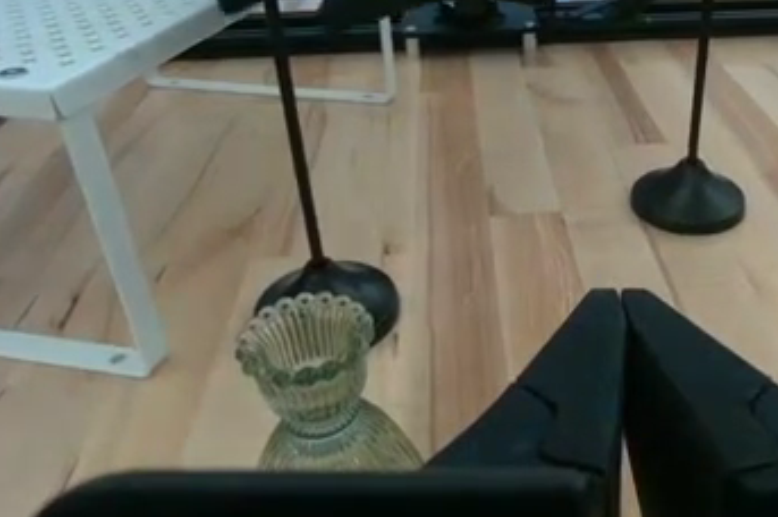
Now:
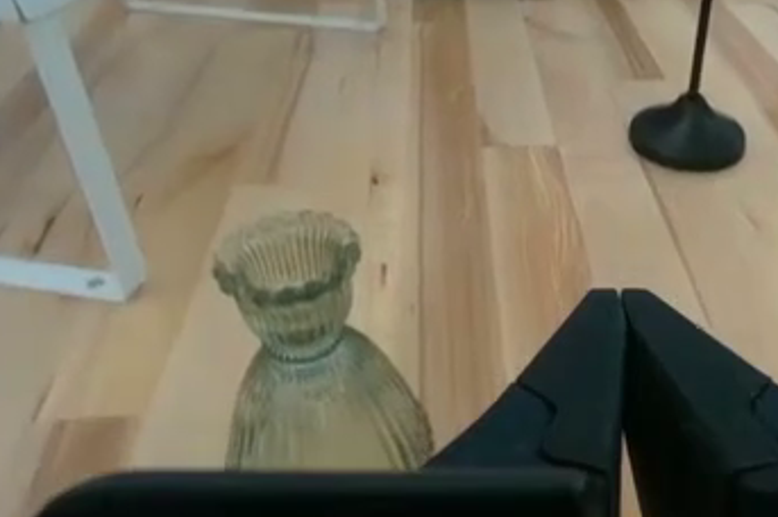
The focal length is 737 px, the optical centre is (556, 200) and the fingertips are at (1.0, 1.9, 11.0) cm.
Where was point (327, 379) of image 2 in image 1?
[343, 453]
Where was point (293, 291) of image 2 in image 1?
[311, 371]
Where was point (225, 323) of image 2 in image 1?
[243, 396]
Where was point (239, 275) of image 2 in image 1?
[259, 356]
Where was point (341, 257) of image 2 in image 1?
[355, 336]
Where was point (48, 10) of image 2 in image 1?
[82, 105]
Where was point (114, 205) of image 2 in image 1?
[137, 282]
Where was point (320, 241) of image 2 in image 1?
[336, 322]
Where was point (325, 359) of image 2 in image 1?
[341, 433]
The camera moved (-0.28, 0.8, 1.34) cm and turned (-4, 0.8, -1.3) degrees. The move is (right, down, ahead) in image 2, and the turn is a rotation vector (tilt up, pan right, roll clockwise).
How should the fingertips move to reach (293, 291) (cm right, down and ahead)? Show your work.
In image 1: (311, 371)
Lens distortion: small
Corrected for the turn = (311, 371) rotated by (4, -0.8, 1.3) degrees = (300, 313)
Disparity in y = 313 - 291 = 22 px
Pixels from centre = 313 - 200 = 113 px
Depth = (focal length × move down - pixels from centre × move ahead) / disparity = (737 × 0.8 - 113 × 1.34) / 22 = (589.6 - 151.42) / 22 = 438.18 / 22 = 19.9 cm
Right of the camera = (x - centre x) × depth / focal length = (293 - 556) × 19.9 / 737 = -7.1 cm
Down from the camera = (y - centre y) × depth / focal length = (291 - 200) × 19.9 / 737 = 2.5 cm
From the fingertips = (right, down, depth) - fingertips = (-7.1, 2.5, 19.9) - (1.0, 1.9, 11.0) = (-8.1, 0.6, 8.9) cm
Would closing now pinch that exact spot? no
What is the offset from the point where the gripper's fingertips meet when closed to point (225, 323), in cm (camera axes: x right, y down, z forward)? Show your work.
In image 1: (243, 396)
Lens distortion: small, but there's too little parallax to triangulate reliably
Estimated depth ≈ 30.5 cm
Right of the camera = (x - centre x) × depth / focal length = (225 - 556) × 30.5 / 737 = -13.7 cm
Down from the camera = (y - centre y) × depth / focal length = (323 - 200) × 30.5 / 737 = 5.1 cm
From the fingertips = (right, down, depth) - fingertips = (-13.7, 5.1, 30.5) - (1.0, 1.9, 11.0) = (-14.7, 3.2, 19.5) cm
Would closing now pinch that exact spot? no
